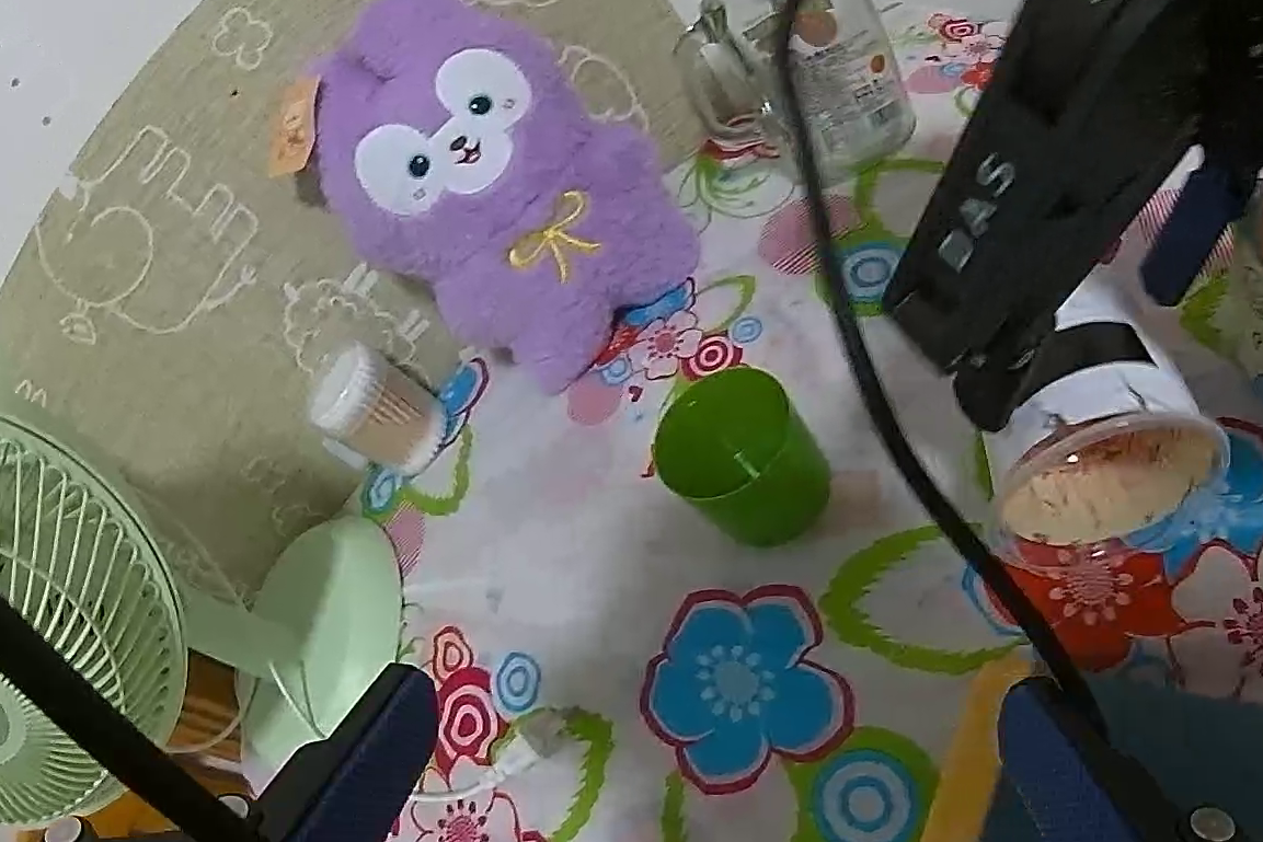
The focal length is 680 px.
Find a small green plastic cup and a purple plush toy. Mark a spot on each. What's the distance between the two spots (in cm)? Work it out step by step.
Small green plastic cup: pixel (735, 448), depth: about 26.2 cm
Purple plush toy: pixel (467, 171), depth: about 27.0 cm
Difference in the image plane: about 17.6 cm
Depth difference = 27.0 - 26.2 = 0.8 cm
Straight-line distance = sqrt(difference in the image plane^2 + depth difference^2) = sqrt(17.6^2 + 0.8^2) = 17.6 cm
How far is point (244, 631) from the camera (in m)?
0.31
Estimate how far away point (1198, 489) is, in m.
0.18
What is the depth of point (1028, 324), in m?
0.13
